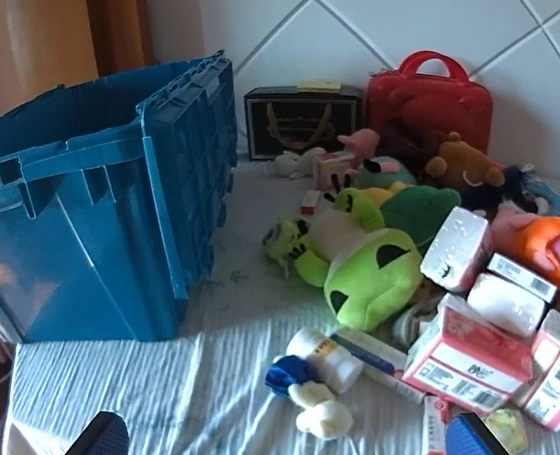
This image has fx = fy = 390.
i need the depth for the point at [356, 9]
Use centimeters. Depth: 86.2 cm.
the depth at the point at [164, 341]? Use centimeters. It's 48.6 cm away.
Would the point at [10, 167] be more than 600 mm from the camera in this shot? no
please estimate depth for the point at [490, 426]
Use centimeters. Looks like 32.1 cm.
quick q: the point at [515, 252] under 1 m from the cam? yes
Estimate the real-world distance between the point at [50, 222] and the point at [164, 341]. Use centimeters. About 22.4 cm, straight-line.
